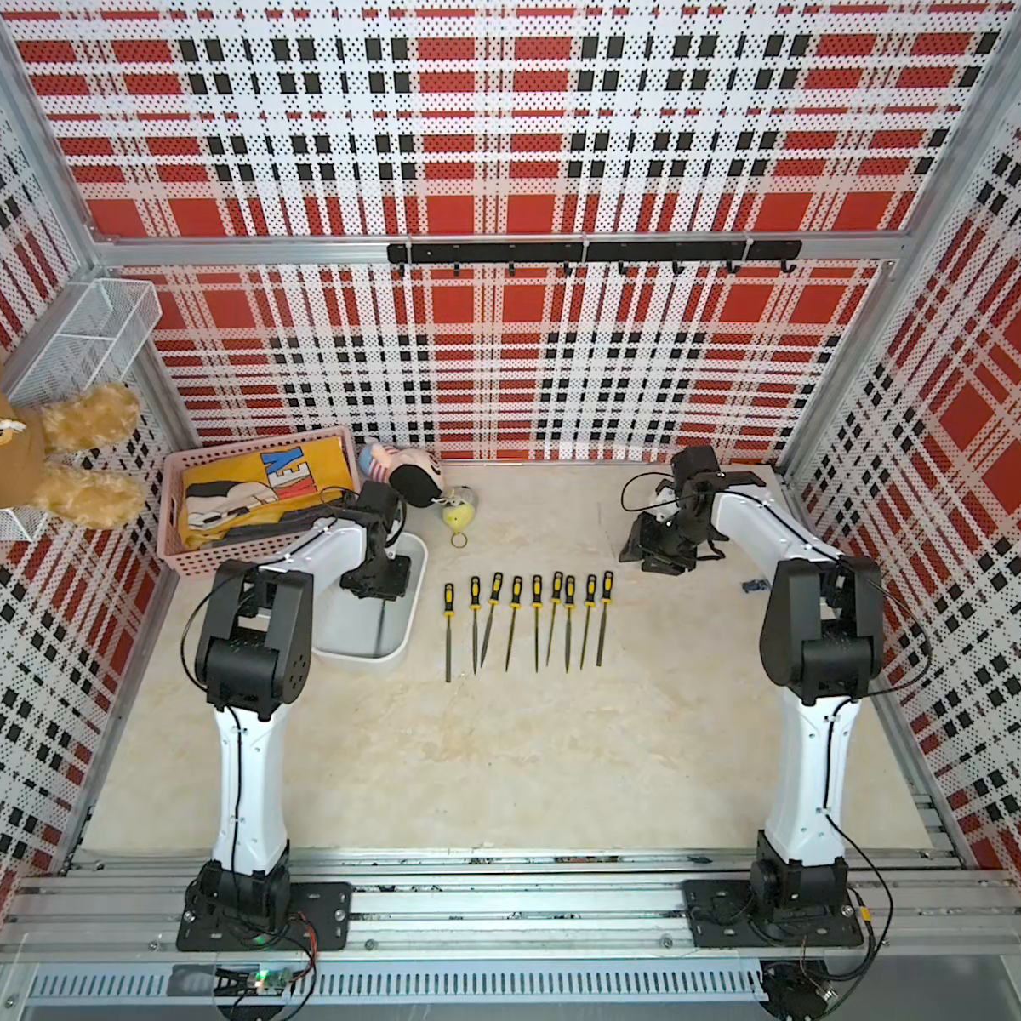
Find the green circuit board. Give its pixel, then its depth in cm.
(225, 980), 73.2 cm
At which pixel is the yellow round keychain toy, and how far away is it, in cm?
(459, 518), 110.7 cm
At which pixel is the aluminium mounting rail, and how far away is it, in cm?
(435, 934), 74.3 cm
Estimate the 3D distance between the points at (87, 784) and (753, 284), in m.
1.262
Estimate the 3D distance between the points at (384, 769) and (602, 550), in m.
0.525
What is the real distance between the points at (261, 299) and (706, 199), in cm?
68.6
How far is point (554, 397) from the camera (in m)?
1.181
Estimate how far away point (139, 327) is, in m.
0.832
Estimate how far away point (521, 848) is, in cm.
81.5
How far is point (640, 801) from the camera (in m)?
0.846
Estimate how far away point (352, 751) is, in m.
0.884
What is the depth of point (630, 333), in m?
1.066
